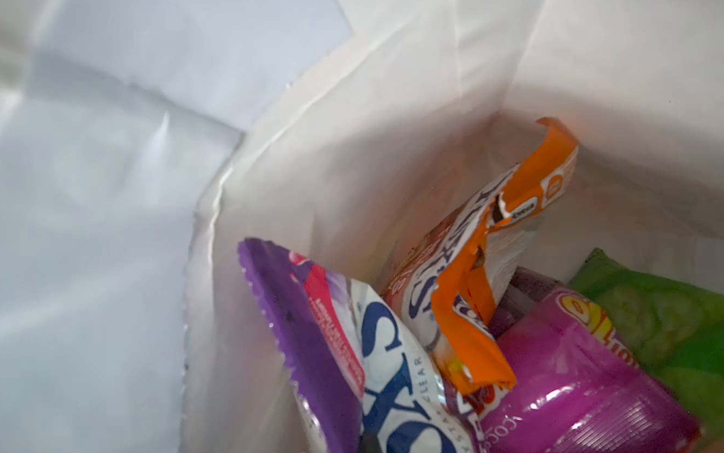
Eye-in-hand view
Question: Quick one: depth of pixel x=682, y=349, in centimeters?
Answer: 16.1 cm

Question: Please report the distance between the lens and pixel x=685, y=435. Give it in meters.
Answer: 0.140 m

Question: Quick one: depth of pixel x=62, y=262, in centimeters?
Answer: 6.1 cm

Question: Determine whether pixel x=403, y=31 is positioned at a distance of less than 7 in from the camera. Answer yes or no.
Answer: yes

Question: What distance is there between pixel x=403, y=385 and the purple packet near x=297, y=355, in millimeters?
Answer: 33 mm

